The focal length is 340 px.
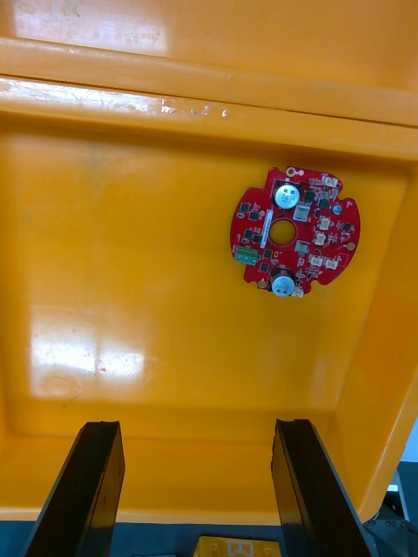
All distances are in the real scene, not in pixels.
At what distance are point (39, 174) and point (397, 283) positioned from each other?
0.267 metres

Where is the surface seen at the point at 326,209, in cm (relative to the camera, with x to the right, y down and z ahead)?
(8.7, -4.2, 23.7)

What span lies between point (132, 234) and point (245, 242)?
8.2 cm

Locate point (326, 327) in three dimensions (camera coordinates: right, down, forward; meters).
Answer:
(0.105, 0.048, 0.286)

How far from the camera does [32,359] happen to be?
28.4 centimetres

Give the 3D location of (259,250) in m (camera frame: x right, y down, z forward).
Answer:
(0.043, -0.015, 0.252)

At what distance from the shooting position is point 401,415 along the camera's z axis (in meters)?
0.241

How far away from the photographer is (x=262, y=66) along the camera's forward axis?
215 mm

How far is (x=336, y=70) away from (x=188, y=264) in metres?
0.163

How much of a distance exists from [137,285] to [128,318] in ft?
0.099

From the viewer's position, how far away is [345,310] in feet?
0.921

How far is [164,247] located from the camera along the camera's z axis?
254mm

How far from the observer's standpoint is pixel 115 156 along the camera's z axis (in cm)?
23.0

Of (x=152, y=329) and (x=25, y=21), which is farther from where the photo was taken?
(x=152, y=329)

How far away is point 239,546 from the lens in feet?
5.000

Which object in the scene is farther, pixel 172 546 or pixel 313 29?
pixel 172 546

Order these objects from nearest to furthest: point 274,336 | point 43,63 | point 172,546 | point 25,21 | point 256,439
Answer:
point 43,63, point 25,21, point 274,336, point 256,439, point 172,546

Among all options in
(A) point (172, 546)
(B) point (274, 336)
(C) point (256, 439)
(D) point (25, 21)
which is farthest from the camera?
(A) point (172, 546)

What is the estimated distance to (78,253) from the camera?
0.253 metres

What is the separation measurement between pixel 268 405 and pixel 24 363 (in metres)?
0.217

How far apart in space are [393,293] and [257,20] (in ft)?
0.685

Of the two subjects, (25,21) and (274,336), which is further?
(274,336)

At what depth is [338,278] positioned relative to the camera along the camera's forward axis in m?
0.270
